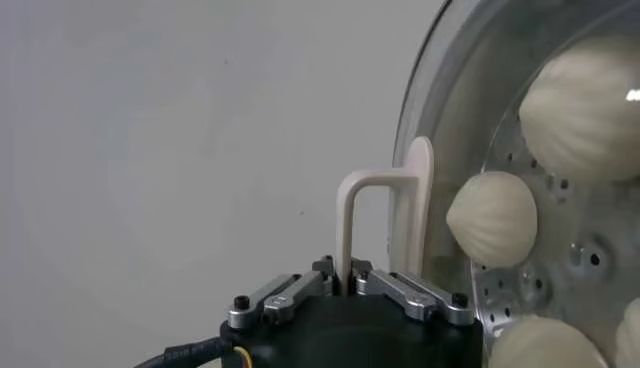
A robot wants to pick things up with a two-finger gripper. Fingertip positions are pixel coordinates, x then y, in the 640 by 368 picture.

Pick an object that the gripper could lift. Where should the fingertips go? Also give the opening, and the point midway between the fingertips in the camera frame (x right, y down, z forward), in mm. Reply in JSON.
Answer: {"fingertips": [[490, 274], [497, 164]], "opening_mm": 89, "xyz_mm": [138, 26, 263]}

